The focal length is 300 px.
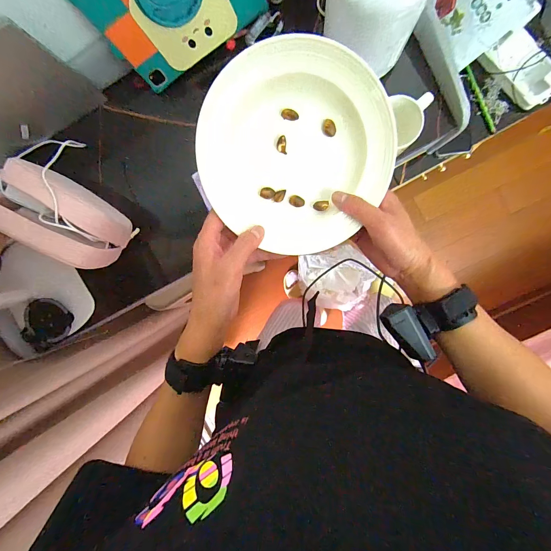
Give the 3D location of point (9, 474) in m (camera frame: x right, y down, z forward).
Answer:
(-0.433, 0.324, 0.492)

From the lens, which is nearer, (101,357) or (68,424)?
(68,424)

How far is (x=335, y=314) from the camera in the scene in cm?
137.9

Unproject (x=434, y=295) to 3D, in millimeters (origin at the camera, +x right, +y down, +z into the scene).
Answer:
(171, 22, 326)

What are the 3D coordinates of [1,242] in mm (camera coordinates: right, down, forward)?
(-584, -70, 644)

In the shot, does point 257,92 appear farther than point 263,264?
No

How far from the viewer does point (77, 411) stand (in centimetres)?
66.4

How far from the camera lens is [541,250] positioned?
1348mm

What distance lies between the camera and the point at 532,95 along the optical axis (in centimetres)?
62.9

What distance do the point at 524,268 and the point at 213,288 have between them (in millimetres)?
1631

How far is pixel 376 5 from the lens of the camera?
1.319ft

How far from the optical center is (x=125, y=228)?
58.6 cm

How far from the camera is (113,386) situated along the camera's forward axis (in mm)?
772

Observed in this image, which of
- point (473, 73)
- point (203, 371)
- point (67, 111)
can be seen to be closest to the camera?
point (203, 371)

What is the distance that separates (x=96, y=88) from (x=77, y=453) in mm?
709

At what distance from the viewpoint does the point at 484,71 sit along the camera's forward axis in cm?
66.0

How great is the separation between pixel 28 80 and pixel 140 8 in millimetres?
239

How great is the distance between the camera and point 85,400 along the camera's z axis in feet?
2.266

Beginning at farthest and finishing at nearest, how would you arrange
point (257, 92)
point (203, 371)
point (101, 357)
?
point (101, 357) > point (203, 371) > point (257, 92)

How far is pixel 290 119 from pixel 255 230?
12.3 centimetres

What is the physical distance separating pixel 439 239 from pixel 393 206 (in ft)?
3.743

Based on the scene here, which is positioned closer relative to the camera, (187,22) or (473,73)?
(187,22)

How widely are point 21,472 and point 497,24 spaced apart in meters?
1.150
